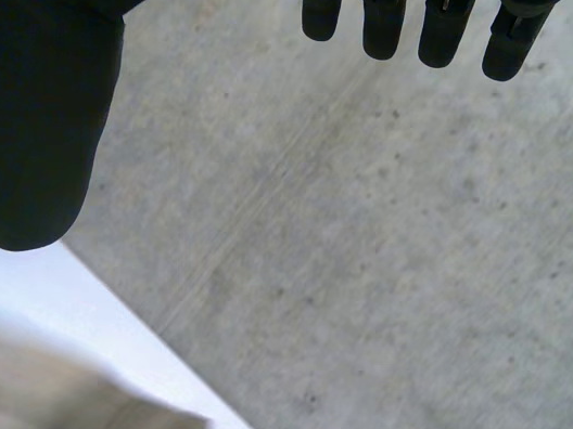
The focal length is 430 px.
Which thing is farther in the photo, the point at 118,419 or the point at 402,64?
the point at 402,64

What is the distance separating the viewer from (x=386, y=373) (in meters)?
0.504

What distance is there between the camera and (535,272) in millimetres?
480

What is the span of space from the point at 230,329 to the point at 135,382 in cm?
14.0

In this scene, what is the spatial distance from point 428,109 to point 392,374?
0.330 meters

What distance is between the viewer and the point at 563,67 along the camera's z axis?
19.86 inches

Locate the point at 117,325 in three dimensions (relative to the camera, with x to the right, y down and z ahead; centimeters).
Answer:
(-20.7, 13.7, 53.4)

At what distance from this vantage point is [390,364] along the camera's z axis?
504 millimetres

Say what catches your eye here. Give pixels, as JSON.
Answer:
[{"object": "shorts", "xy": [56, 427]}]

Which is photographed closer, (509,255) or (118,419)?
(118,419)

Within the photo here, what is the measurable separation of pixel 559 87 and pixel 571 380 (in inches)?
13.46

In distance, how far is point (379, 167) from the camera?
1.782 ft

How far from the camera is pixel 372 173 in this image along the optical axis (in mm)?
544

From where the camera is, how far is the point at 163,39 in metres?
0.654

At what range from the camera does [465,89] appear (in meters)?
0.530

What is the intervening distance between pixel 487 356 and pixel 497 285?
0.082 metres

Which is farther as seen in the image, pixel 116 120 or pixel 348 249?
pixel 116 120

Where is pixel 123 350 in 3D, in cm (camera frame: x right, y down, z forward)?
(-18.5, 15.5, 49.1)
